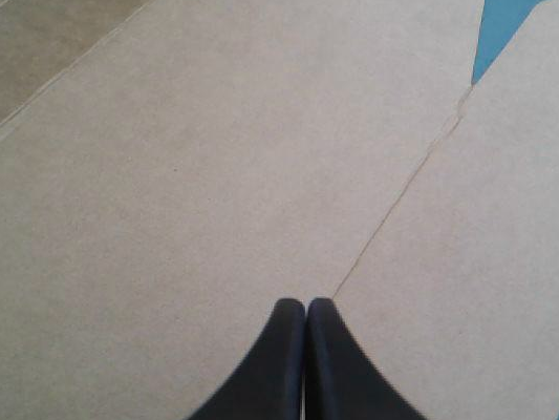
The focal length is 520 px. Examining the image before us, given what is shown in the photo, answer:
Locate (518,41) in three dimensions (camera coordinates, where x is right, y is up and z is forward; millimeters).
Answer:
(141, 99, 300)

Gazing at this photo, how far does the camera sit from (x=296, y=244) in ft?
0.79

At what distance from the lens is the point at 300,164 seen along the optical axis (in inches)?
10.29

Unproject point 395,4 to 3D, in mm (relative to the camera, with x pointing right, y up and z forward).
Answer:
(72, 127, 318)

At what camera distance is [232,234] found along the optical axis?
243 millimetres

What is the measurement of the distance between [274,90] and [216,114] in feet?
0.12

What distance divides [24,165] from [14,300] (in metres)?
0.07

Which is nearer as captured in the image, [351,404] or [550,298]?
[351,404]

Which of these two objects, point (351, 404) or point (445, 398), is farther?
point (445, 398)

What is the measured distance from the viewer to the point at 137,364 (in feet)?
0.71

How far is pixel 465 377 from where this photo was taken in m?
0.21

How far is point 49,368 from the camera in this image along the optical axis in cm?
21.7

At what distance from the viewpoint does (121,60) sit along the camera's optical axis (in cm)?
29.6

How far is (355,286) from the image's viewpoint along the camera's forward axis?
0.23 metres

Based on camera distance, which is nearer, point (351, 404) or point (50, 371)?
point (351, 404)

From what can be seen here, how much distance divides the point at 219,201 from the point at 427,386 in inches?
4.87

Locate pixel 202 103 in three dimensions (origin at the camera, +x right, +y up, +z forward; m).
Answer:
(-0.041, 0.058, 0.280)

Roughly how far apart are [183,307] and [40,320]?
0.06m

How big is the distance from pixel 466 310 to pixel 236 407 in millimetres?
173

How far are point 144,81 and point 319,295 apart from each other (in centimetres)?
15.4

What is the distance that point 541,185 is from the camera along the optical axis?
253 mm
